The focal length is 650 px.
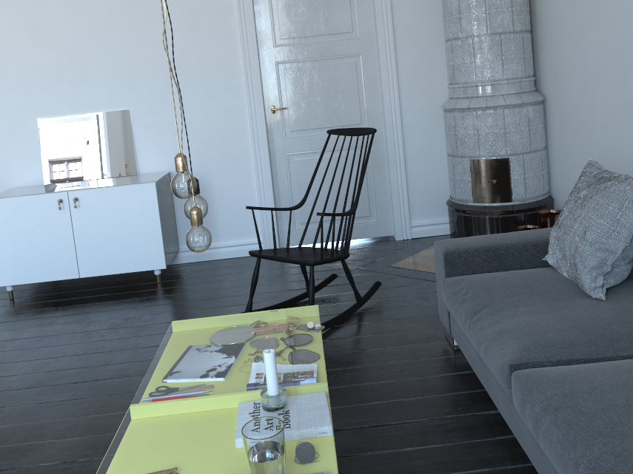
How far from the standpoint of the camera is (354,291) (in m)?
3.77

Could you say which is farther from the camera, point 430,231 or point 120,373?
point 430,231

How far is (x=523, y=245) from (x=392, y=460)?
1199 mm

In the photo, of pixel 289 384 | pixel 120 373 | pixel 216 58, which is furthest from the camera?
pixel 289 384

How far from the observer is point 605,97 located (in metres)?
3.63

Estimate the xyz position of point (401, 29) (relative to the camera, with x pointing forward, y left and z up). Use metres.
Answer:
(4.84, -0.65, 1.59)

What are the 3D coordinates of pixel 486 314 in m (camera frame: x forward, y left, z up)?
(2.58, -0.66, -0.29)

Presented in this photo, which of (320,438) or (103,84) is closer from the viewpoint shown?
(103,84)

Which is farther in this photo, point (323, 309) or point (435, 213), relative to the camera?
point (435, 213)

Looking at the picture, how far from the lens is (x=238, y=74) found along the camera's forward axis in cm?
487

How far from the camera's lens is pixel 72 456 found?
102 inches

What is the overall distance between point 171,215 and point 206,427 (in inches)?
117

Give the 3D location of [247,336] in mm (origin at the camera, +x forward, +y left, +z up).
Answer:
(9552, 977, -1396)

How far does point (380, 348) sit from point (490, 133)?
1884mm

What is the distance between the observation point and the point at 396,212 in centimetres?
514

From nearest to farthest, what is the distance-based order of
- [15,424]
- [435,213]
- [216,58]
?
[15,424] < [216,58] < [435,213]

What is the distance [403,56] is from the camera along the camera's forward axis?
4888 millimetres

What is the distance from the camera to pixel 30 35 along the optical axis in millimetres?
4748

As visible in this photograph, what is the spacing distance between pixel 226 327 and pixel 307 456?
2623 mm

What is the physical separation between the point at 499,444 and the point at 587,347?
48cm

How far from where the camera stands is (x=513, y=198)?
14.6 ft

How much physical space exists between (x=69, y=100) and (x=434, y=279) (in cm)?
301

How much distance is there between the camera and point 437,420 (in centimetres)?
258
